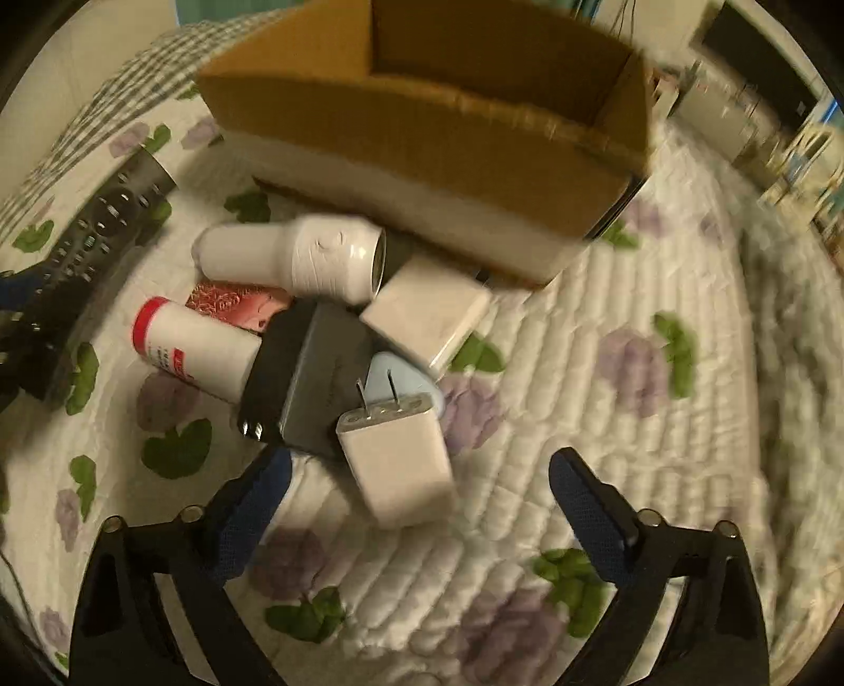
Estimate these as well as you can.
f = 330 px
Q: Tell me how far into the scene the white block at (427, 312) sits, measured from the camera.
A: around 15.6 cm
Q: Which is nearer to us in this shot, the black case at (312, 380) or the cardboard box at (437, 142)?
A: the cardboard box
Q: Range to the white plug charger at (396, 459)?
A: around 11.7 cm
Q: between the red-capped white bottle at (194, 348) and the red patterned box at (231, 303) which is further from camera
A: the red patterned box
